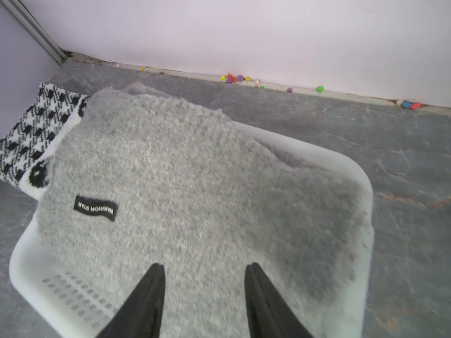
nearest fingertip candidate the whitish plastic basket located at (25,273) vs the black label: the black label
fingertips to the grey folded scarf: 11.0 centimetres
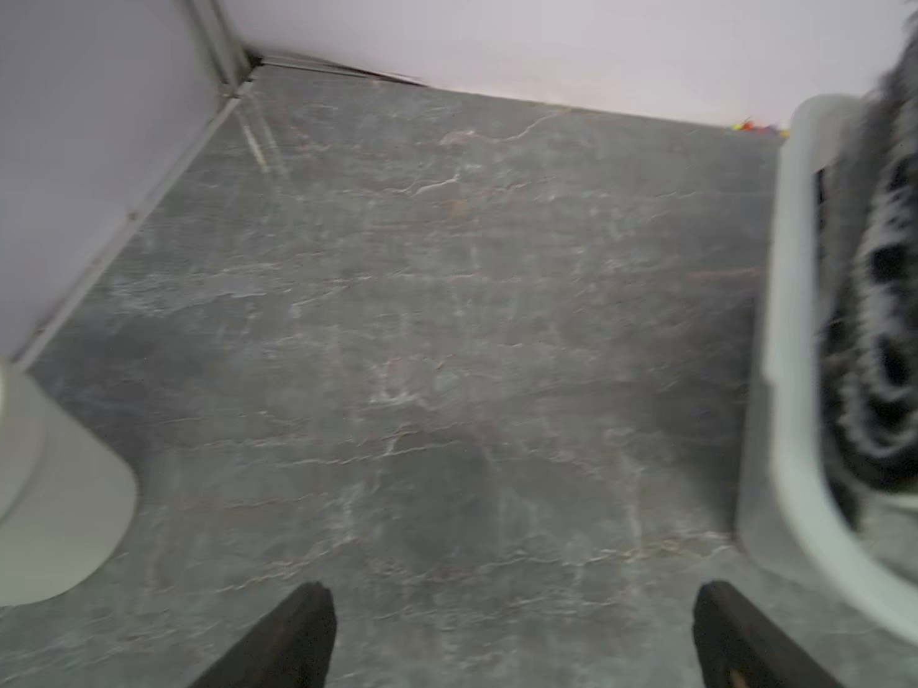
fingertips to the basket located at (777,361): 12.1 centimetres
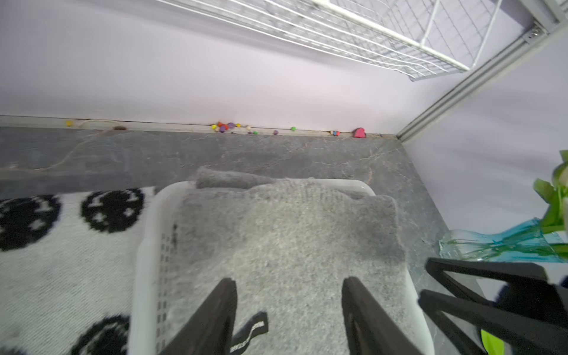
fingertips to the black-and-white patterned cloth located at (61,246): 26.9 centimetres
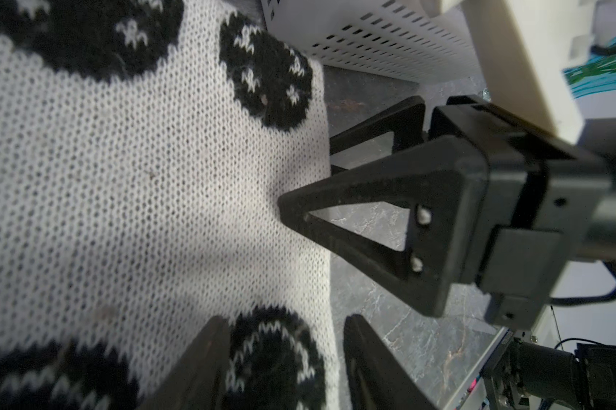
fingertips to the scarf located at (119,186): 8.4 centimetres
